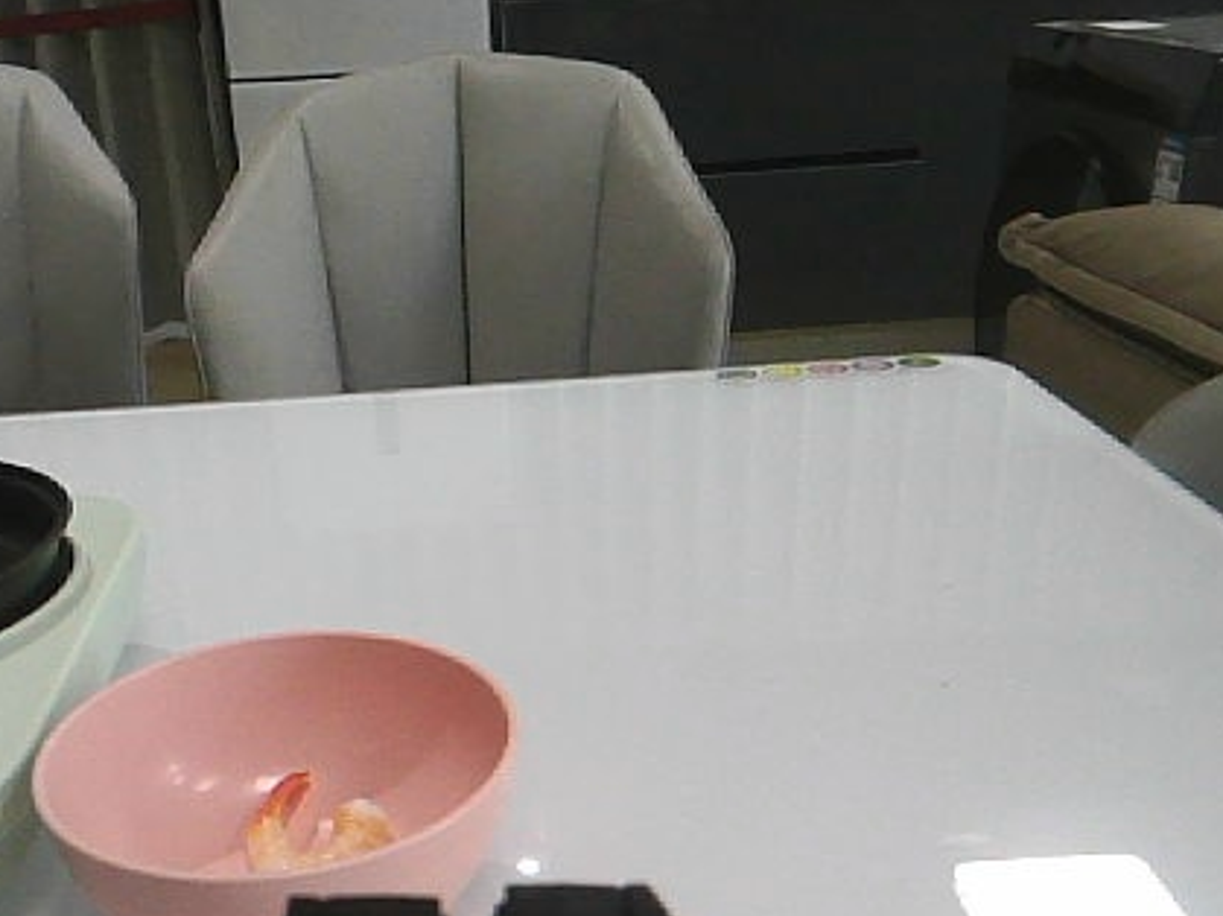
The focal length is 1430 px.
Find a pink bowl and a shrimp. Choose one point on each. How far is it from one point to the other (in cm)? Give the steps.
Pink bowl: pixel (150, 777), depth ≈ 43.2 cm
Shrimp: pixel (360, 827), depth ≈ 42.9 cm
Gap in the image plane ≈ 6.5 cm
Depth gap = 43.2 - 42.9 = 0.3 cm
Distance = √(gap in the image plane² + depth gap²) = √(6.5² + 0.3²) = 6.5 cm
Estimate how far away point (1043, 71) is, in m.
2.029
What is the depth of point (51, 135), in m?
1.660
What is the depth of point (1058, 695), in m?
0.510
